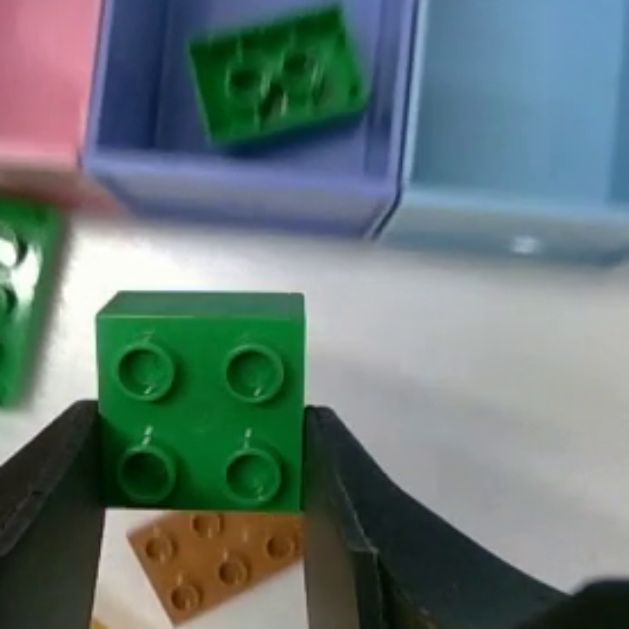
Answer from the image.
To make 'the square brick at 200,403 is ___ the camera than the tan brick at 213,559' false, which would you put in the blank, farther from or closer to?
farther from
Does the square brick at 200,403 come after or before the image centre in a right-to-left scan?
after
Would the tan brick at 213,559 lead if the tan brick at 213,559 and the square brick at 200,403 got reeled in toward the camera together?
no
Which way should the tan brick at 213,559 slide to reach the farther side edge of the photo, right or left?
right
